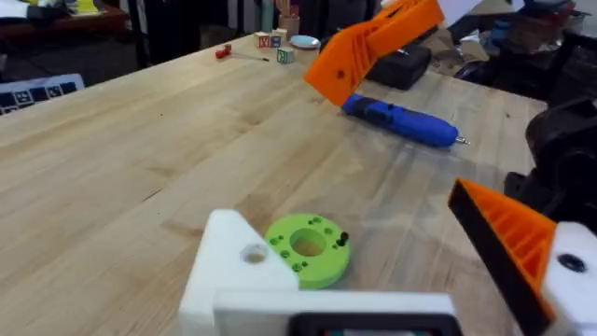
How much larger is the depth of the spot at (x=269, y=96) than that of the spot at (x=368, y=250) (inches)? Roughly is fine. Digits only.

11

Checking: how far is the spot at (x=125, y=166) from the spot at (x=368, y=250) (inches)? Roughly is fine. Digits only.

13

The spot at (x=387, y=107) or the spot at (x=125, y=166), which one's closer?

spot at (x=125, y=166)

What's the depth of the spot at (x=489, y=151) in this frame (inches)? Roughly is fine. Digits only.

23

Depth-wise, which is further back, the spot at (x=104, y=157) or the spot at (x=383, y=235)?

spot at (x=104, y=157)

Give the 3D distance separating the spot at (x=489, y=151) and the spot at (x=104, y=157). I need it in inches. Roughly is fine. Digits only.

24

